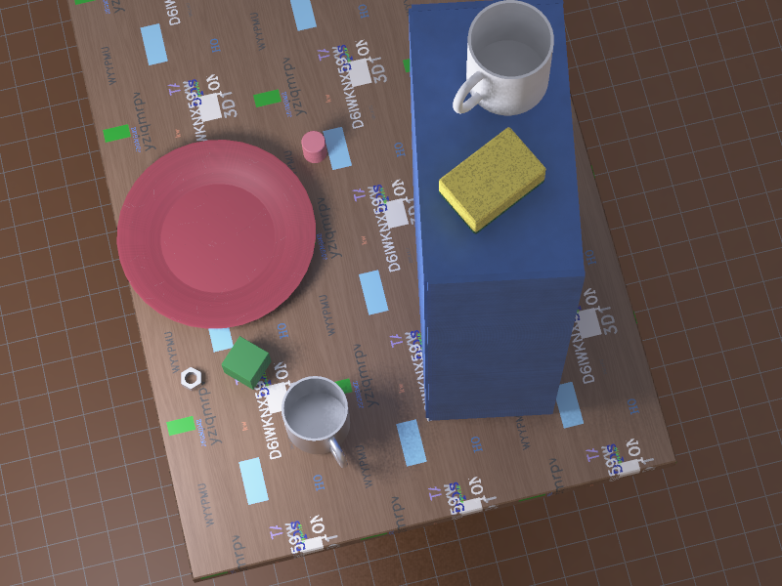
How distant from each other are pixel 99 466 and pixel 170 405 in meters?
0.631

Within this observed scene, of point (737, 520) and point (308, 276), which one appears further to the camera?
point (737, 520)

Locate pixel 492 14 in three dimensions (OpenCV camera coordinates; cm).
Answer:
(10.4, -28.7, 216.0)

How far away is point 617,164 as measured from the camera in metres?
3.486

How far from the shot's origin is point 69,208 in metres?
3.482

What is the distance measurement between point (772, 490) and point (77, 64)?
1.352 metres

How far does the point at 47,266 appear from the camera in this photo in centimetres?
345.4

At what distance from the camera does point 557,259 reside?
2.168 meters

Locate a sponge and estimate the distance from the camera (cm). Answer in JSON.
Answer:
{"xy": [492, 180], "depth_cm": 215.5}

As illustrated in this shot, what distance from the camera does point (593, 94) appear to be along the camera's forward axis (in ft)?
11.558

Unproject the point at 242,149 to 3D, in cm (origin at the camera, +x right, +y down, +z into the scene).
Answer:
(-20.0, -19.4, 284.1)

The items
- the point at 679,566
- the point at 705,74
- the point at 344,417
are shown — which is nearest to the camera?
the point at 344,417

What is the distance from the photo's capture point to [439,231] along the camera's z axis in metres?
2.179

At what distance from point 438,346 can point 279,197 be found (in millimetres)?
518

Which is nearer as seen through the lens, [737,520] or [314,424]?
[314,424]

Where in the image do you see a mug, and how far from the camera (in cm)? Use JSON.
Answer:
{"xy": [506, 59], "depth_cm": 222.8}

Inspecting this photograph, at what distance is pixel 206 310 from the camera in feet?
9.141

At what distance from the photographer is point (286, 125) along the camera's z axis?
2874 millimetres

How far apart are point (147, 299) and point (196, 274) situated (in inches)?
3.03
